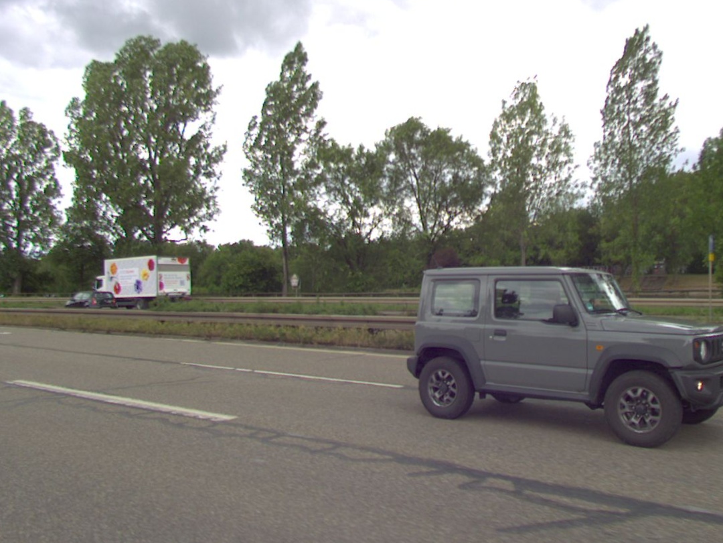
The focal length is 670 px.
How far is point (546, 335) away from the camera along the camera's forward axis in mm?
6991

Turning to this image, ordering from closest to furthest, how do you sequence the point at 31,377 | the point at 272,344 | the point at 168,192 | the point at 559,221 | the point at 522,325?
the point at 522,325 → the point at 31,377 → the point at 272,344 → the point at 559,221 → the point at 168,192

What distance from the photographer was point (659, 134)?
33.3 metres

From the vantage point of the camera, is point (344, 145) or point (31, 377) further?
point (344, 145)

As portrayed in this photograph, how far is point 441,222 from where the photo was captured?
43319 mm

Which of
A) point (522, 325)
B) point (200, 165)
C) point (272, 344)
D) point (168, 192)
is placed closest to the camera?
point (522, 325)

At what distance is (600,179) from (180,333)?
88.0 feet

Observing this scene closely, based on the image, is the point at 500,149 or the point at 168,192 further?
the point at 168,192

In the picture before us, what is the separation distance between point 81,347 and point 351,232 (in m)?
32.9

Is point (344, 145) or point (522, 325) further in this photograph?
point (344, 145)

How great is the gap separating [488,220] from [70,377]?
3865cm

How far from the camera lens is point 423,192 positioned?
42.1m

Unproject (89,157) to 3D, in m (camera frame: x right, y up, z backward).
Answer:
(-23.74, 9.72, -60.49)

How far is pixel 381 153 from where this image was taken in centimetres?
4499

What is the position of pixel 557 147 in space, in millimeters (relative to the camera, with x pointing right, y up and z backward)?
(11574, 7087, -38721)

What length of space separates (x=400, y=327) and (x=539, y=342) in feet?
5.78

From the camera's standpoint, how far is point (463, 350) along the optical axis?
734 centimetres

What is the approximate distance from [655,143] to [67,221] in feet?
210

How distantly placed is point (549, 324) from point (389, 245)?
1708 inches

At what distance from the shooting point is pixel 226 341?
1827cm

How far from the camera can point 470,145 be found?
46.0 meters

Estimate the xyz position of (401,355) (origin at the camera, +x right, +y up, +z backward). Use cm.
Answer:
(48, -97, -788)

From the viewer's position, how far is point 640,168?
33720 mm
